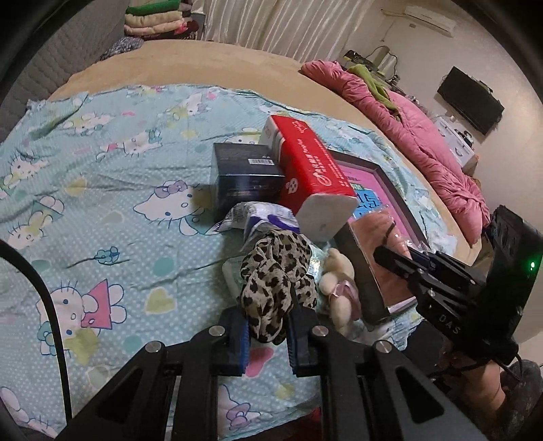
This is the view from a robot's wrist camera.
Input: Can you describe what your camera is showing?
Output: A light blue cartoon-print sheet has a dark box, a red box, a spotted cloth bundle, a soft toy and an open box on it, with black gripper parts in the foreground and at the right.
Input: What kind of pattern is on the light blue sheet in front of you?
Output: Cartoon animals and hearts
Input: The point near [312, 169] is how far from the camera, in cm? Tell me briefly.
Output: About 20.9 centimeters from the camera.
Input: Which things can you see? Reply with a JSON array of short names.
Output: ["cartoon sheet", "dark box", "red box", "blue and white pack", "spotted cloth bundle", "soft toy", "open box", "pink cloth", "stack of folded cloths", "black gripper"]
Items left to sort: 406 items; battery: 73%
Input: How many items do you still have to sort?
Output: 406 items
